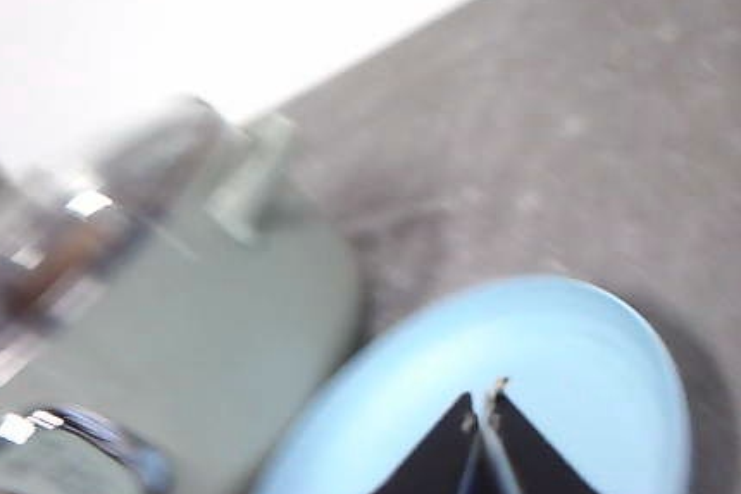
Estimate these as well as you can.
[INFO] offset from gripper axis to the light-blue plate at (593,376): Right 4.5 cm and down 8.2 cm
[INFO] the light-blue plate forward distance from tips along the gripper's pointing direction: 15.7 cm
